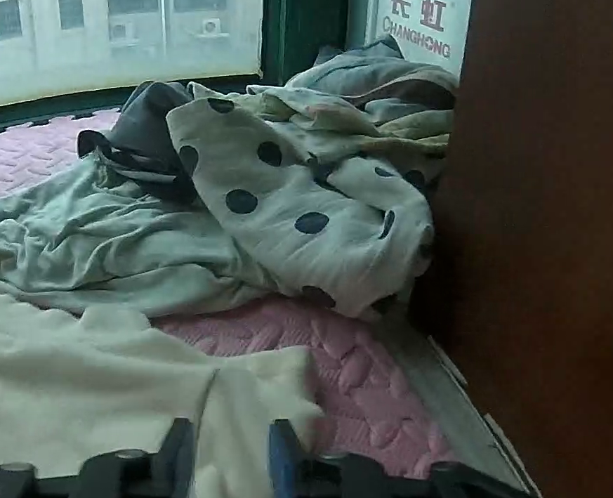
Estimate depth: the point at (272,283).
about 31.4 centimeters
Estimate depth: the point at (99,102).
about 62.9 centimeters
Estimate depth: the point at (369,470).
about 8.8 centimeters
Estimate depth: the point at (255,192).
about 33.6 centimeters
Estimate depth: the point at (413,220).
about 27.8 centimeters
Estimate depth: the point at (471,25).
about 23.0 centimeters
